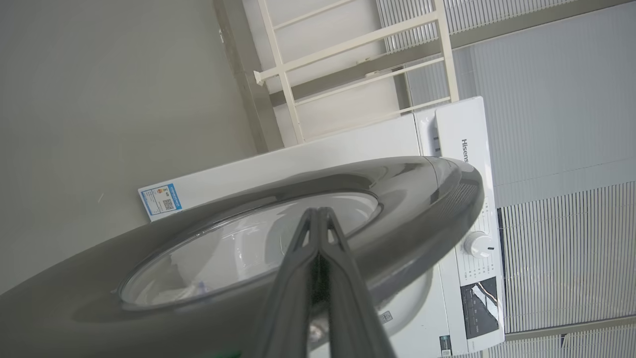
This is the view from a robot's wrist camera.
Q: Between pixel (67, 44) and pixel (52, 165), how far is it?
1. 0.287 meters 2. 0.403 meters 3. 0.565 meters
A: 1.
Q: How far away does pixel (83, 31) sit from the point where this was shot?
1. 1.661 meters 2. 0.555 meters 3. 0.961 meters 4. 2.872 meters
A: 2.
Q: Compute the depth of pixel (63, 201) in camera coordinates.
1. 0.481 meters 2. 0.303 meters 3. 0.765 meters
A: 1.
Q: What's the z-distance of pixel (54, 207) from the camera?
1. 0.238 meters 2. 0.122 meters 3. 0.464 meters
A: 3.
Q: How much distance separates the camera from pixel (55, 49)?
1. 1.216 meters 2. 0.776 meters 3. 1.905 meters 4. 0.495 meters
A: 4.
Q: How much distance separates the camera from pixel (67, 44)?
1. 0.244 meters 2. 0.520 meters
A: 2.
Q: 0.8 meters: is pixel (52, 237) farther than that from the camera?
1. Yes 2. No
A: 2.
